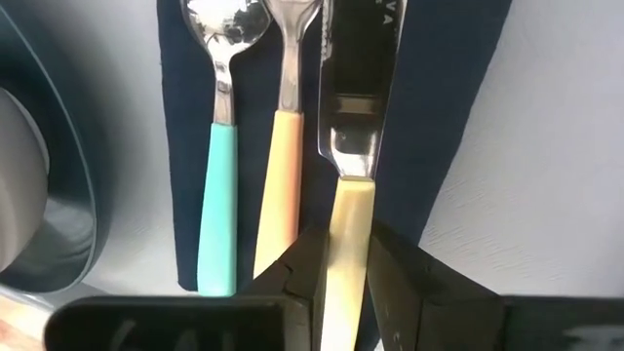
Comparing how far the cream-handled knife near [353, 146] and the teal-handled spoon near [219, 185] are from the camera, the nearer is the cream-handled knife.
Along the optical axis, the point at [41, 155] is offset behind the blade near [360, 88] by 64mm.
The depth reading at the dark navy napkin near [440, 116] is 99mm.
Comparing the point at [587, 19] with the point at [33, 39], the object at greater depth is the point at [33, 39].
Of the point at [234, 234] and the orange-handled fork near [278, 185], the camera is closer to the orange-handled fork near [278, 185].
